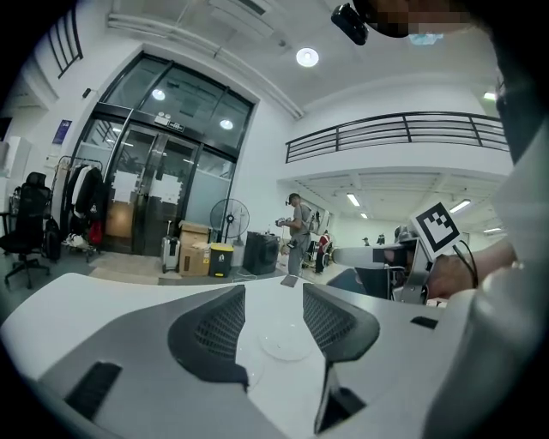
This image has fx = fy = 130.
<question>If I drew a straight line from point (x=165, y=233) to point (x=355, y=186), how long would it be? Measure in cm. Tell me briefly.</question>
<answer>Between point (x=165, y=233) and point (x=355, y=186), the distance is 456.3 cm.</answer>
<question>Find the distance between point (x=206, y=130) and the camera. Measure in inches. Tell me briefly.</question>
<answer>The range from the camera to point (x=206, y=130) is 97.2 in.</answer>
